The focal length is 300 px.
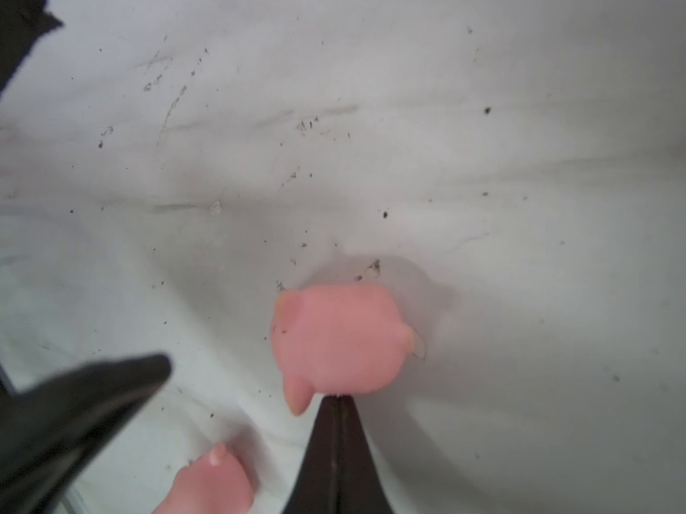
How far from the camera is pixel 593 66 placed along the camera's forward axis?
81 mm

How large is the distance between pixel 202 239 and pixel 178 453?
0.09m

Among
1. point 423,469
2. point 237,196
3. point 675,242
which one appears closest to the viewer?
point 675,242

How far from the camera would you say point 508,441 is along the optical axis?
91 millimetres

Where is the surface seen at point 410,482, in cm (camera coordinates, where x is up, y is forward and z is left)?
(-6.9, 10.3, -2.2)

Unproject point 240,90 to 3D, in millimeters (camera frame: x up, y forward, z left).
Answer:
(67, 123, 44)

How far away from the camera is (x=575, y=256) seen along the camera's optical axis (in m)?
0.08

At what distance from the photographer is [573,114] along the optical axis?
0.08 m

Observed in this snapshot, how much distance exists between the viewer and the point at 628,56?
0.256 ft

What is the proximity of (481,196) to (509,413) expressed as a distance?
0.06 metres

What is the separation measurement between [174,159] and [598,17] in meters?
0.16

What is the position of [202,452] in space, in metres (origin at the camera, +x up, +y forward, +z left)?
(-0.080, 0.134, 0.062)

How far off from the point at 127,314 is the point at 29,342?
96mm

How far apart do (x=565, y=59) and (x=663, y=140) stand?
3.1 cm

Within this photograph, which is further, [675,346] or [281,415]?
[281,415]

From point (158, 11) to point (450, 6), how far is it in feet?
0.46

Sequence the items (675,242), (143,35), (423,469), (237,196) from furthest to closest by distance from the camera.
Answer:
(143,35), (237,196), (423,469), (675,242)

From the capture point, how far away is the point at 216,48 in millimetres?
127

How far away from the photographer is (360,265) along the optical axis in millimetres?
105

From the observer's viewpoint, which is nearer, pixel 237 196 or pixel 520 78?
pixel 520 78

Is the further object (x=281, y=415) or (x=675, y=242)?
(x=281, y=415)

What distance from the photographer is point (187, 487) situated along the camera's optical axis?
4.26 inches

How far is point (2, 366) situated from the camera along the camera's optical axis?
0.648 ft
